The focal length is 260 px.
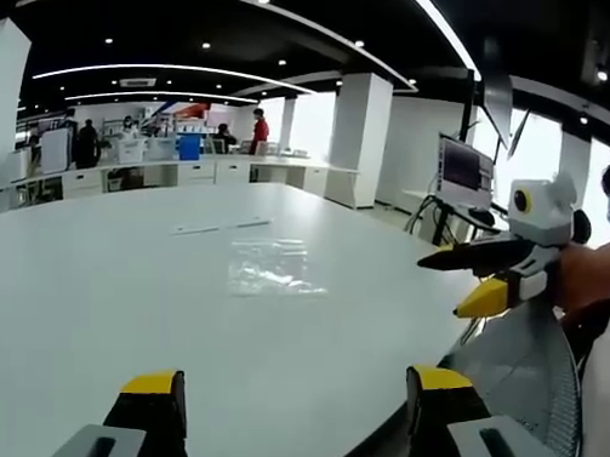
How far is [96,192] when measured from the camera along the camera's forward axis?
69.94 inches

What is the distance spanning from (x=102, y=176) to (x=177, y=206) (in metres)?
1.803

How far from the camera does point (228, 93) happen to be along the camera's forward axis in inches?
235.17

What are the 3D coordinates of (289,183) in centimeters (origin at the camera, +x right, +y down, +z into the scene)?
(-21.3, -61.8, 348.6)

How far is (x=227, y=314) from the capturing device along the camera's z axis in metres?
0.337

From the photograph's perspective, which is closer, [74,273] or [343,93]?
[74,273]

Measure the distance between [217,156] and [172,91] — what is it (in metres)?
4.296

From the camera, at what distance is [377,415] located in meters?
0.210

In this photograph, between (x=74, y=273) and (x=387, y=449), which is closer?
(x=387, y=449)

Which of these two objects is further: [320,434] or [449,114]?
[449,114]

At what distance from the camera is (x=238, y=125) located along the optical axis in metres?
5.873

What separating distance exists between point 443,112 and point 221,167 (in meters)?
4.151

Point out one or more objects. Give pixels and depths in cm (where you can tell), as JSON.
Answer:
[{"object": "clear plastic zip bag", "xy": [272, 267]}, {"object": "big white table", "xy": [57, 313]}, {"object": "monitor", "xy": [465, 170], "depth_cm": 85.0}, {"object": "thin white strip", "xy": [221, 226], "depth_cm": 67.3}]

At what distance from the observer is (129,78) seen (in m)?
4.461

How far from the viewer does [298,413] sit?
205 mm

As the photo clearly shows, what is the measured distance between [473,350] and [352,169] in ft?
14.166

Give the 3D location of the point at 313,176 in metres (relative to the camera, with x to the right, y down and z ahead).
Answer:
(0.114, -0.692, 3.353)

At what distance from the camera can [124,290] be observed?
331mm
